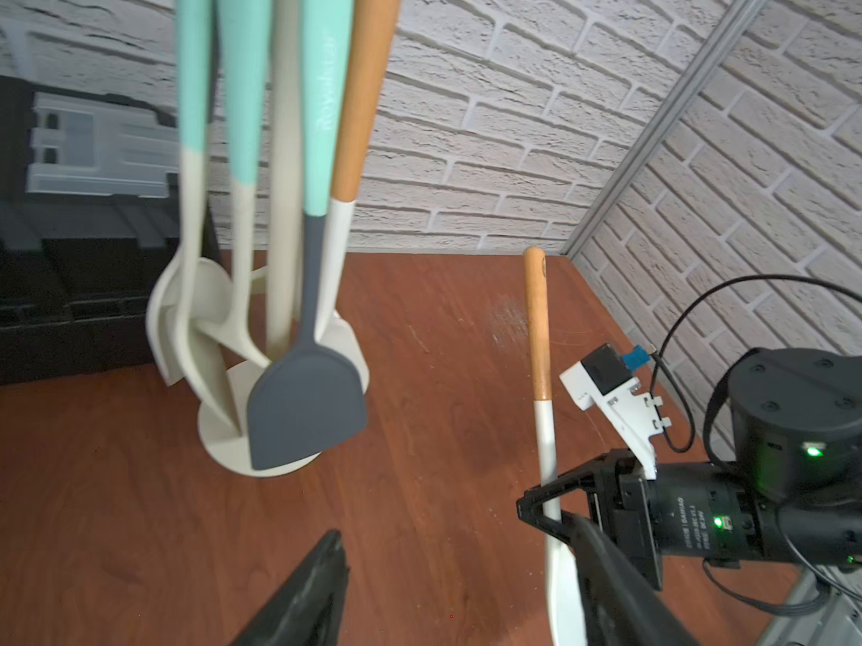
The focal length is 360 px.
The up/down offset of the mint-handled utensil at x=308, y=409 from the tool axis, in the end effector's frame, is 9 cm down.
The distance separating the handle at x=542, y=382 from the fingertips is 21 cm.
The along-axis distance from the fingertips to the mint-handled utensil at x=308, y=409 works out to 17 cm.
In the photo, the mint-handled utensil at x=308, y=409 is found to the left of the gripper.
